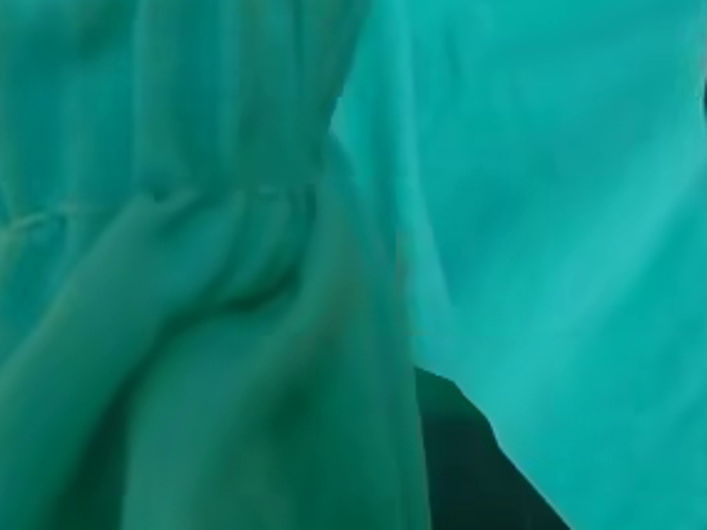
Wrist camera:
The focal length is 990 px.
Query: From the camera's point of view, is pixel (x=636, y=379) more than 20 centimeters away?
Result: No.
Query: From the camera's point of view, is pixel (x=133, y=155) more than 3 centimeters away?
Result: Yes.
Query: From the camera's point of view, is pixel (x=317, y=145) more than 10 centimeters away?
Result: No.
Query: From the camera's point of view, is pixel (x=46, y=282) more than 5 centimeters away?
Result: Yes.
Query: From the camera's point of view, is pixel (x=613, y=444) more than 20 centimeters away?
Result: No.
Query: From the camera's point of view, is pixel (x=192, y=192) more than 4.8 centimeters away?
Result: Yes.
